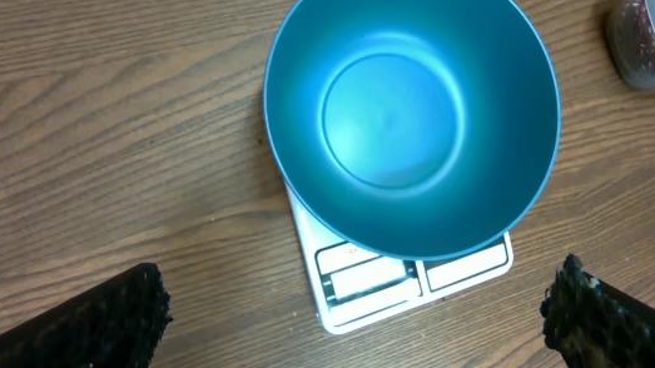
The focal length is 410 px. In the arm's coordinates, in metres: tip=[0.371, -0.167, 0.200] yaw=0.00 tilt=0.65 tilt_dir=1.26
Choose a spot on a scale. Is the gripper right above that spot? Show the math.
Scale: at (371, 286)
Where the gripper would land: (300, 235)
Gap right in the image: about 0.050 m
Gap up in the image: about -0.034 m
Image right, in the arm's axes = (cos(yaw), sin(yaw)) = (cos(0.00), sin(0.00)) = (1.000, 0.000)
Image up, in the arm's axes = (-sin(yaw), cos(yaw)) = (0.000, 1.000)
Move = gap right * image right + gap up * image up = 0.050 * (1.000, 0.000) + (-0.034) * (0.000, 1.000) = (0.050, -0.034) m
Target = tip + move = (0.371, -0.167) + (0.050, -0.034) = (0.421, -0.201) m
Distance to move = sqrt(0.050^2 + (-0.034)^2) = 0.060 m
Lined up (within 0.02 m)? 0.060 >= 0.02, so no
